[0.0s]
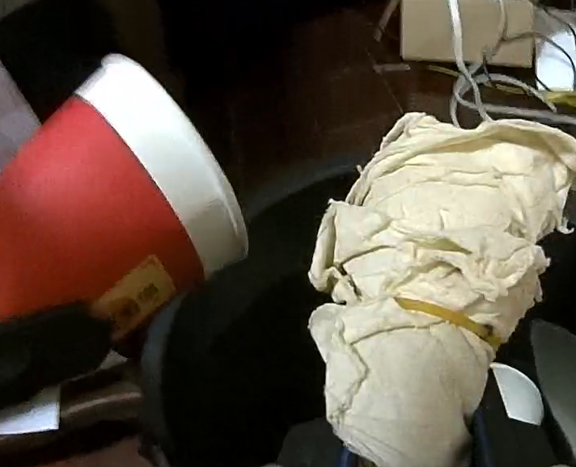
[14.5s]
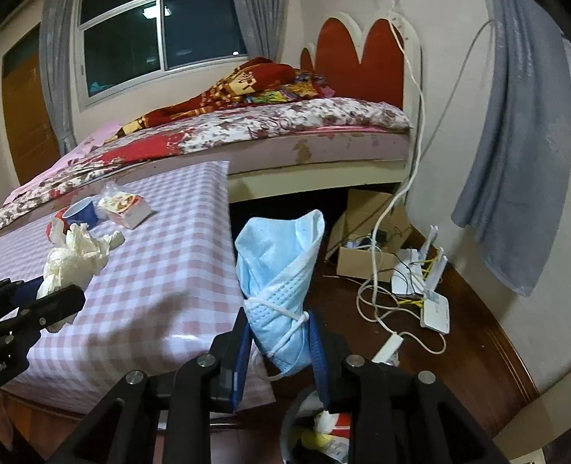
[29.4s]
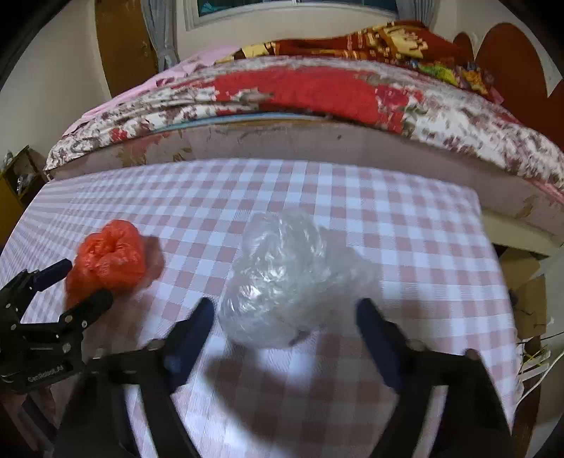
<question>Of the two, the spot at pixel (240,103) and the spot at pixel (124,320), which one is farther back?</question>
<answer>the spot at pixel (240,103)</answer>
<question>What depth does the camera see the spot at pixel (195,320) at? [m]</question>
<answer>around 0.085 m</answer>
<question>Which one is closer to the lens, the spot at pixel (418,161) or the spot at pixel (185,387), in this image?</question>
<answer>the spot at pixel (185,387)</answer>
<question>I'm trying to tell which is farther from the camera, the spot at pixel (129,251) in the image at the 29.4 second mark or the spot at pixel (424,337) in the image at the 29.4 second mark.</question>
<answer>the spot at pixel (129,251) in the image at the 29.4 second mark</answer>
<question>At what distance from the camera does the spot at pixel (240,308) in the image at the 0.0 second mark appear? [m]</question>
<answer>around 0.288 m</answer>
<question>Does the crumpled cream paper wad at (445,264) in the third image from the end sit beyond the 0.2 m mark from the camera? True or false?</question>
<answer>false</answer>
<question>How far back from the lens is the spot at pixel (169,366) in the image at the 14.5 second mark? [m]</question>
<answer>around 0.169 m</answer>
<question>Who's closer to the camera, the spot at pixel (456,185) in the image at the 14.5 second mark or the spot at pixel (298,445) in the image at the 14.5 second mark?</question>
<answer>the spot at pixel (298,445) in the image at the 14.5 second mark</answer>
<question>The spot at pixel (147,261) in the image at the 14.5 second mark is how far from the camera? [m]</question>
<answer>around 0.263 m</answer>
